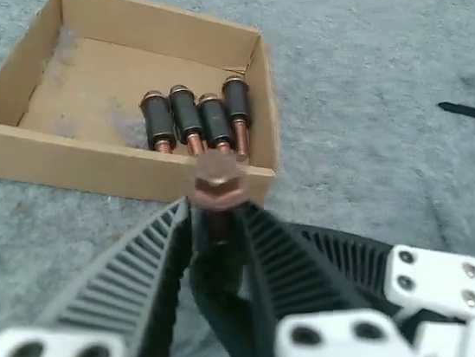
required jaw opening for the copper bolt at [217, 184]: 0.018 meters
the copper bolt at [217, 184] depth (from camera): 0.116 meters
